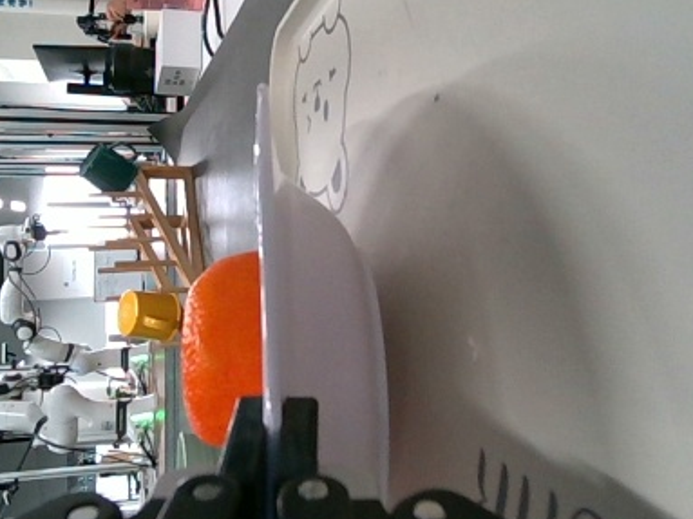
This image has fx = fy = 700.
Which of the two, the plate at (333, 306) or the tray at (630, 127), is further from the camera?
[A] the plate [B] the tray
[A]
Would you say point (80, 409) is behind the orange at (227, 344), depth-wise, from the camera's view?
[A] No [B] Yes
[B]
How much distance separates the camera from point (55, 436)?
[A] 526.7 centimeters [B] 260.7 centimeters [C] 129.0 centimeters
[B]
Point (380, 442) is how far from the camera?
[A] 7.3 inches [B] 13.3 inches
[A]
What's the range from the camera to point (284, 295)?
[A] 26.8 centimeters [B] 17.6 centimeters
[B]
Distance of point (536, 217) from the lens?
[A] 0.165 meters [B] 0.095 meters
[A]
